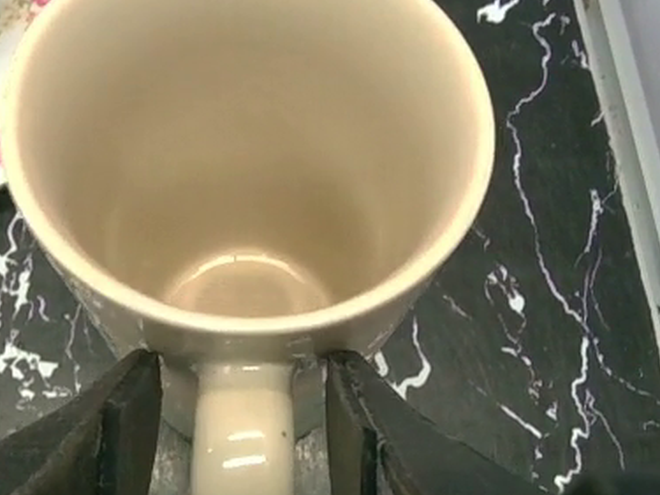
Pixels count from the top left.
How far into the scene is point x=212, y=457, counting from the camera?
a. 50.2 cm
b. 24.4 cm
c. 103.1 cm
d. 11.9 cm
d.
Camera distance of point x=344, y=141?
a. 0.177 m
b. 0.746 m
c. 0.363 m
a.
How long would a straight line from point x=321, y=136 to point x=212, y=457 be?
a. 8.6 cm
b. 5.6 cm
a.
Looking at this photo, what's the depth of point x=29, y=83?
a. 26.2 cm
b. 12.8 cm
b.
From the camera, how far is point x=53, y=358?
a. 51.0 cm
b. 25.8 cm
b.
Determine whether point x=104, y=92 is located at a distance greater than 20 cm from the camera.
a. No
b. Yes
a.
